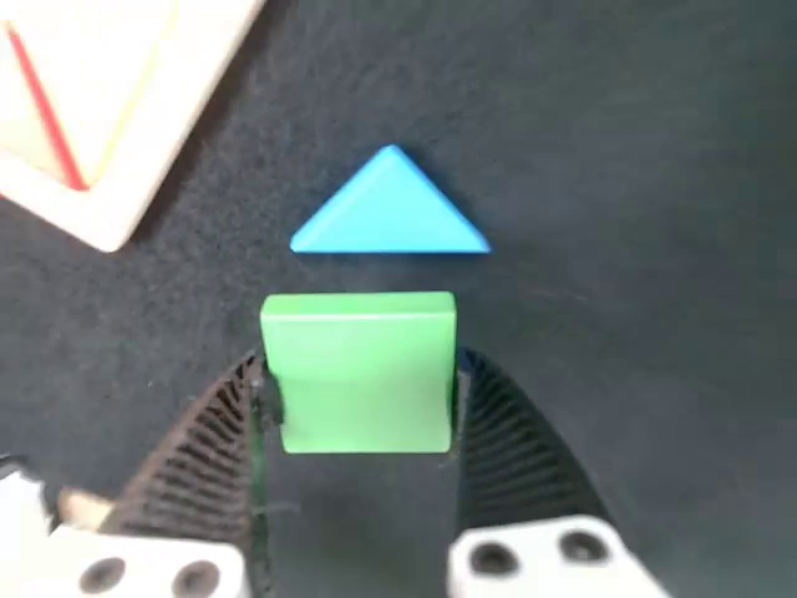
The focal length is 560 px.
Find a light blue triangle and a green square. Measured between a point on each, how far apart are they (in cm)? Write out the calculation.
Light blue triangle: at (390, 207), depth ≈ 14.1 cm
Green square: at (361, 373), depth ≈ 12.2 cm
Offset in the image plane ≈ 3.9 cm
Depth offset = 14.1 − 12.2 = 1.9 cm
Straight-line distance = √(offset in the image plane² + depth offset²) = √(3.9² + 1.9²) = 4.3 cm
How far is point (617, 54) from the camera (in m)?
0.134
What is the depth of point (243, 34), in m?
0.129
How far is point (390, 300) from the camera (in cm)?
11.8
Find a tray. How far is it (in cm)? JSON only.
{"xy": [105, 212], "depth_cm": 14.1}
